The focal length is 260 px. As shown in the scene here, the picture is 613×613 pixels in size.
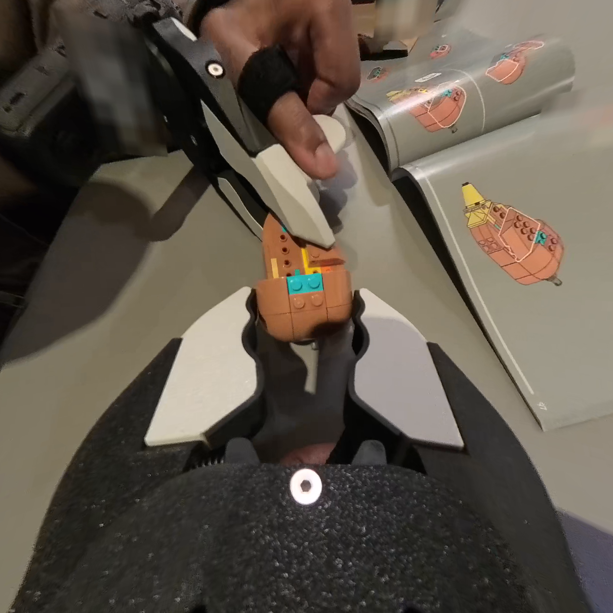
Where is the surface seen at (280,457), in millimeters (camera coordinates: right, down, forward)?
(-15, 84, 143)

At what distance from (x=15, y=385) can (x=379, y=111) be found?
347 mm

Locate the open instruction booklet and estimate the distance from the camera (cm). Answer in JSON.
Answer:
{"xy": [497, 331], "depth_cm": 14.0}

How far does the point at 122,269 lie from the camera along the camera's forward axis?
0.224 meters

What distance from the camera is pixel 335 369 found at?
0.155m

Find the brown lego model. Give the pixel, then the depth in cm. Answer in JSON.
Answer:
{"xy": [303, 298], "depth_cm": 11.4}

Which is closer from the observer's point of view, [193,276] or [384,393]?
[384,393]

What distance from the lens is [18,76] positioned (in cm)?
12.2

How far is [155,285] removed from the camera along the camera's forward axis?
0.210 m

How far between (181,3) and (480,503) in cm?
26.5

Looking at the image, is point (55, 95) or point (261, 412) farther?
point (55, 95)

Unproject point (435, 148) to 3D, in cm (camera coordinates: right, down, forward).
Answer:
(9.4, -11.4, 18.7)

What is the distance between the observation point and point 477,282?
0.148 metres

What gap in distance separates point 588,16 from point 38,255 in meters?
0.545

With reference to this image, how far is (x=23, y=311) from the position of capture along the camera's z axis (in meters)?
0.230

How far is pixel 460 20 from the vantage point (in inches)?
10.04

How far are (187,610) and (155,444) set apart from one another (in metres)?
0.032

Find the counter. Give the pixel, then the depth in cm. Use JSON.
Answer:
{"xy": [116, 298], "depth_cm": 21.3}

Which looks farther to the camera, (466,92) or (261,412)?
(466,92)

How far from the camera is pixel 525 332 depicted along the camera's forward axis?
138 millimetres
